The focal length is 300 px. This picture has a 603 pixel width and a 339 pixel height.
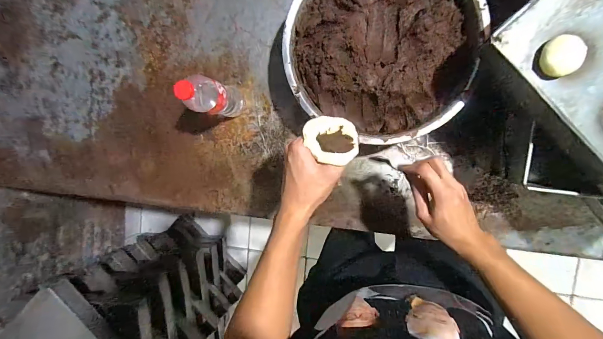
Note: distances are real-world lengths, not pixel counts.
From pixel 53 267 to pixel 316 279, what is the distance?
3.844 feet

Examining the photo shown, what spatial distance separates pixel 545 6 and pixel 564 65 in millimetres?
96

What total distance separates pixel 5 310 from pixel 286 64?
129.7 centimetres

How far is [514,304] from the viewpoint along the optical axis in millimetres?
382

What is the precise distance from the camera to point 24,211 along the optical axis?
42.87 inches

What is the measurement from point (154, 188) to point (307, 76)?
495mm

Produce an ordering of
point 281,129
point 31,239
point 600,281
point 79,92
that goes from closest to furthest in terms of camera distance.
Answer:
point 281,129 → point 79,92 → point 31,239 → point 600,281

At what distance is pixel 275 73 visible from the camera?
68.8 cm

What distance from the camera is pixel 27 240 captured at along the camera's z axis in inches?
43.31

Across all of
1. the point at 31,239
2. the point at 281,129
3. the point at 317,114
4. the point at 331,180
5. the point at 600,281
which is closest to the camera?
the point at 331,180

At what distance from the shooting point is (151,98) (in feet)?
2.478

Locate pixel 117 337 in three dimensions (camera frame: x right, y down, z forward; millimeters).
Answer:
(-544, 498, 881)

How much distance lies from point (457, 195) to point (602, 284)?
5.194 feet

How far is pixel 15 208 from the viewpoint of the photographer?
105.4cm

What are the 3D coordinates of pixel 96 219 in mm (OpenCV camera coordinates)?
(-975, 240, 1417)

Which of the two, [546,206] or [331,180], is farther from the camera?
[546,206]

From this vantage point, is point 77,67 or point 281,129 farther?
point 77,67

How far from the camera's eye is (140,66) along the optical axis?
75.2cm

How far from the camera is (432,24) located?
512mm

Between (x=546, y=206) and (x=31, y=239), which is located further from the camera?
(x=31, y=239)

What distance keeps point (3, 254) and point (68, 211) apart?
26.6 cm

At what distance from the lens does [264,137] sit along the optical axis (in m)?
0.708

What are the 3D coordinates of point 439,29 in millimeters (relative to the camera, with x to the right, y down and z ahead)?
(242, -245, 521)
